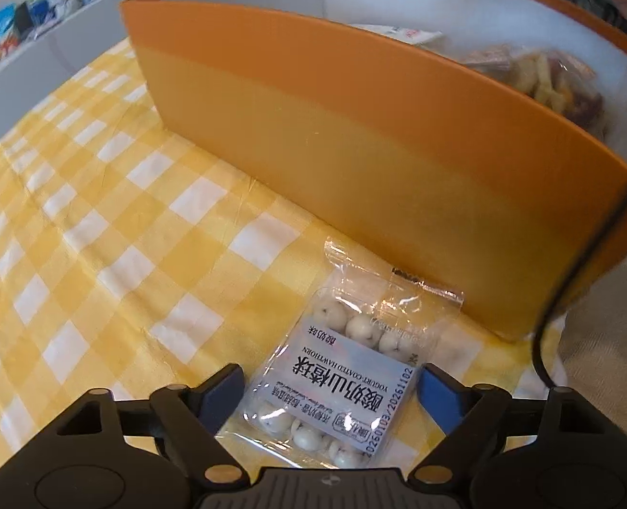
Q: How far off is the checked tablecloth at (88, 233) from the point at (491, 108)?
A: 9.1 inches
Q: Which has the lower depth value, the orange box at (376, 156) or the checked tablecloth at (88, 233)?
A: the orange box
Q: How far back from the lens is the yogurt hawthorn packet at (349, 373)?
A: 5.5 inches
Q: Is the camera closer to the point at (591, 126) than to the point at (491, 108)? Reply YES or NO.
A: NO
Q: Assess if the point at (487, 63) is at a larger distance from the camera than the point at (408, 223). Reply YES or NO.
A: YES
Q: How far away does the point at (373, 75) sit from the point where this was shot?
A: 4.3 inches
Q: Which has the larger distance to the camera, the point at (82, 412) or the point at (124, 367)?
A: the point at (124, 367)
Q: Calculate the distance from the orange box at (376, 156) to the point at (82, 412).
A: 5.2 inches
